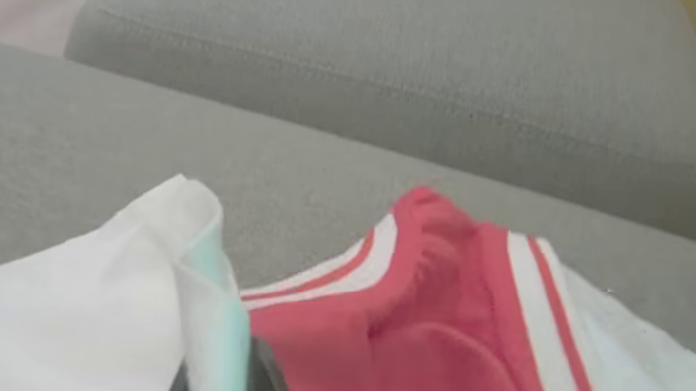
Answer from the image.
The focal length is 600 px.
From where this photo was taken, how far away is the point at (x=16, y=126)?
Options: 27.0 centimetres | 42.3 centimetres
27.0 centimetres
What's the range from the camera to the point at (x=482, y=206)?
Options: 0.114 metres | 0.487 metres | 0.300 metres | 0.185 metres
0.300 metres
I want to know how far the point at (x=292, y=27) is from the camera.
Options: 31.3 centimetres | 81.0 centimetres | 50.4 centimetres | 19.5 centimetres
50.4 centimetres
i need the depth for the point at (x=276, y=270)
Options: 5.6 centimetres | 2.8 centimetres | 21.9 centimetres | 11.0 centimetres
21.9 centimetres
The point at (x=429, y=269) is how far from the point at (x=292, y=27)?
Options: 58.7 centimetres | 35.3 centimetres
35.3 centimetres
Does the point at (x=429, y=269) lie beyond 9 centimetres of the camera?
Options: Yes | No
Yes
